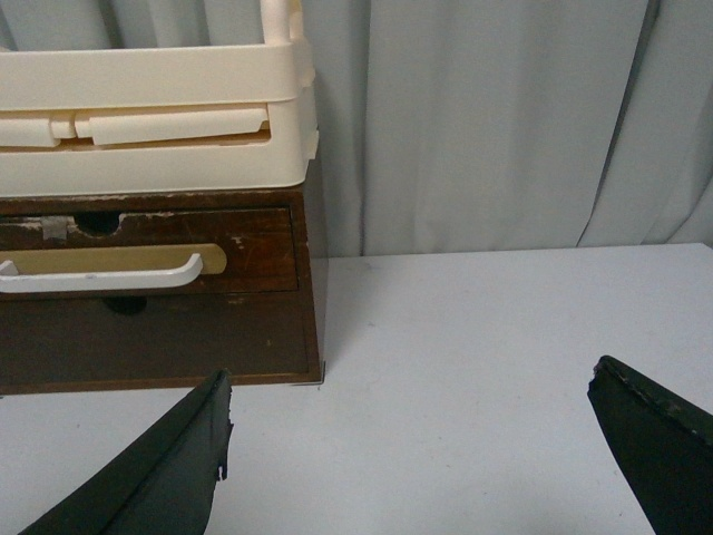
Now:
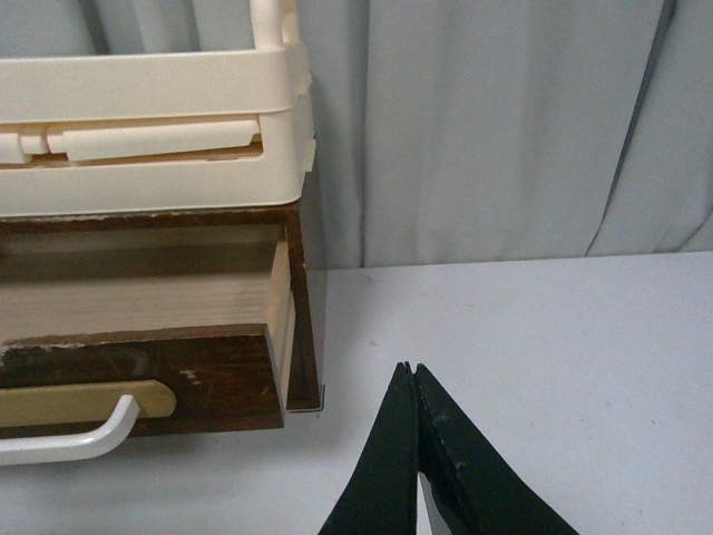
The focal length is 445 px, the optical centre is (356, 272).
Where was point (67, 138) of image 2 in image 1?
[93, 124]
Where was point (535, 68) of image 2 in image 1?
[527, 65]
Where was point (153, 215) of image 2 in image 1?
[169, 195]
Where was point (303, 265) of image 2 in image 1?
[306, 244]
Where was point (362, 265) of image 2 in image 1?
[362, 254]
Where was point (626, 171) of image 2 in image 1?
[615, 164]
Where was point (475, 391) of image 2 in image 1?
[466, 369]
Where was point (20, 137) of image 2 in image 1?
[51, 123]
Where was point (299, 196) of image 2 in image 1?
[303, 180]
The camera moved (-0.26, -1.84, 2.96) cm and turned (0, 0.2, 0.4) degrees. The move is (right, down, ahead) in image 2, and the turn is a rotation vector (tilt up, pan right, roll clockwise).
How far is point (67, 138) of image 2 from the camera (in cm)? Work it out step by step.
In image 1: (93, 124)
Lens distortion: small
With the camera's turn undone = (93, 124) rotated by (0, -0.2, -0.4) degrees = (90, 126)
Shift in x = 90 − 67 = 23 px
Pixels from centre = 90 − 356 = -266 px
Depth = (focal length × move right − pixels from centre × move ahead) / shift = (445 × (-0.26) − (-266) × 2.96) / 23 = (-115.7 − (-787.36)) / 23 = 671.66 / 23 = 29.2 cm
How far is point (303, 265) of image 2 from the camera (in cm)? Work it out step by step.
In image 1: (306, 244)
Lens distortion: small
With the camera's turn undone = (306, 244) rotated by (0, -0.2, -0.4) degrees = (304, 244)
Shift in y = 244 − 265 = -21 px
Pixels from centre = 244 − 272 = -28 px
Depth = (focal length × move down − pixels from centre × move ahead) / shift = (445 × (-1.84) − (-28) × 2.96) / (-21) = (-818.8 − (-82.88)) / (-21) = -735.92 / (-21) = 35.0 cm
